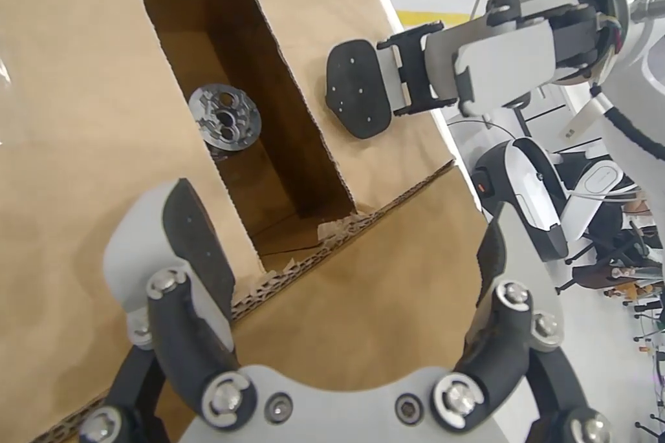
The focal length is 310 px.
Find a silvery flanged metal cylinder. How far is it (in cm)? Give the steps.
Location: (229, 120)
Endpoints: (211, 84), (242, 149)
Span in pixels = sqrt((242 - 211)**2 + (149 - 84)**2) = 72 px
True span ~ 5.9 cm
Depth = focal length * true span / span in pixels = 310 * 5.9 / 72 = 25.4 cm
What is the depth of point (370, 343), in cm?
15.4
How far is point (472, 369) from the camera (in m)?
0.066
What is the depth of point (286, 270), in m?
0.144
